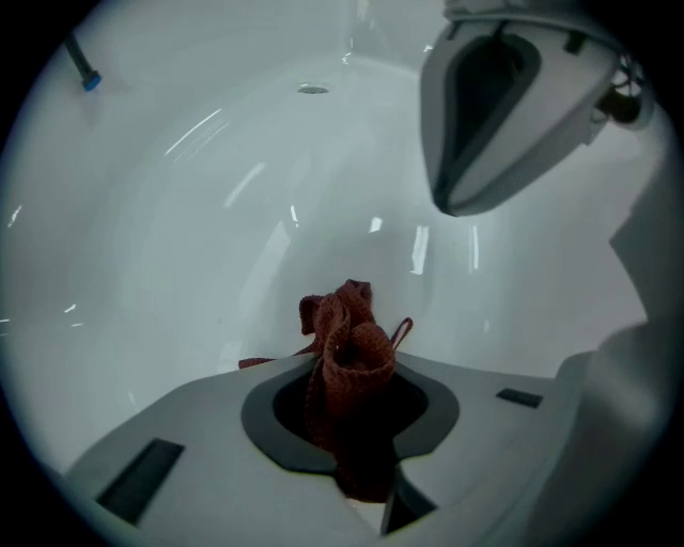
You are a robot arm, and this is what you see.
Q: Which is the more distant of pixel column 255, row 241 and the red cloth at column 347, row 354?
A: Pixel column 255, row 241.
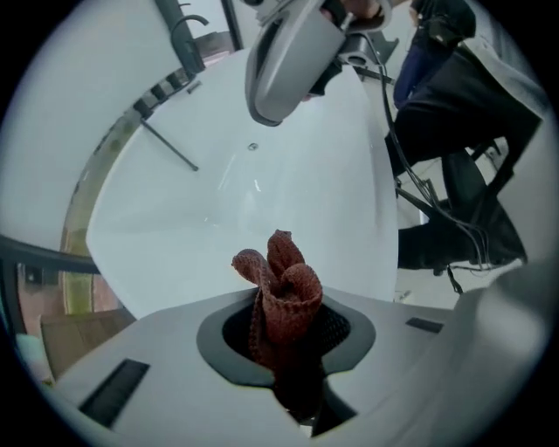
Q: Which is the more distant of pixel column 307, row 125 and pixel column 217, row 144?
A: Pixel column 307, row 125.
